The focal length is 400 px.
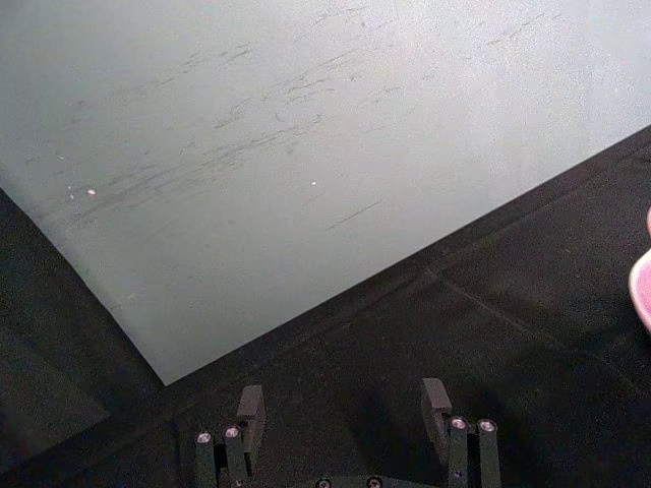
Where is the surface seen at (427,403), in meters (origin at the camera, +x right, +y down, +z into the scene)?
(0.043, 0.070, 0.169)

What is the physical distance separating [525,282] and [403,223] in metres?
0.44

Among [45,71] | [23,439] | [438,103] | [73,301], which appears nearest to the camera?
[23,439]

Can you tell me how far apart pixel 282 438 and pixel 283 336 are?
4.24 inches

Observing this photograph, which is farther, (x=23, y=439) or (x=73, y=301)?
(x=73, y=301)

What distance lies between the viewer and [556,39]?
0.80 m

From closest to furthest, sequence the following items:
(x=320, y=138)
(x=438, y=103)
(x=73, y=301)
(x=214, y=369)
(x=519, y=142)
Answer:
1. (x=214, y=369)
2. (x=73, y=301)
3. (x=320, y=138)
4. (x=438, y=103)
5. (x=519, y=142)

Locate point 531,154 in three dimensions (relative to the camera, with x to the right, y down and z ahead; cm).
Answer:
(44.5, -18.3, 86.8)

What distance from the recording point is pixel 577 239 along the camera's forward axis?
1.284 ft

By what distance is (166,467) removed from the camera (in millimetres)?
312

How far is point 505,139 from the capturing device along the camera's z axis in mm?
830

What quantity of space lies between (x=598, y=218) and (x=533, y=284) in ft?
0.40

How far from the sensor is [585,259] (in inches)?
14.52

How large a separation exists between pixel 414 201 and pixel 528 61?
361mm

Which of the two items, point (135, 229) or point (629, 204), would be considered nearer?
point (629, 204)

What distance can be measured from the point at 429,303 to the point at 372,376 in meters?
0.09

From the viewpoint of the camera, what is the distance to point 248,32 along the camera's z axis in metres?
0.60

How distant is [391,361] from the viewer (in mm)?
336

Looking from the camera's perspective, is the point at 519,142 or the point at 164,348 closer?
the point at 164,348

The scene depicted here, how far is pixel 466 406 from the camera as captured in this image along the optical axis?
0.944 feet

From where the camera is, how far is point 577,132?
89.7cm

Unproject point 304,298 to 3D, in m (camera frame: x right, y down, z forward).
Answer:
(-0.043, 0.116, 0.771)

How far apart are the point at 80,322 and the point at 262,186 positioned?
341 millimetres
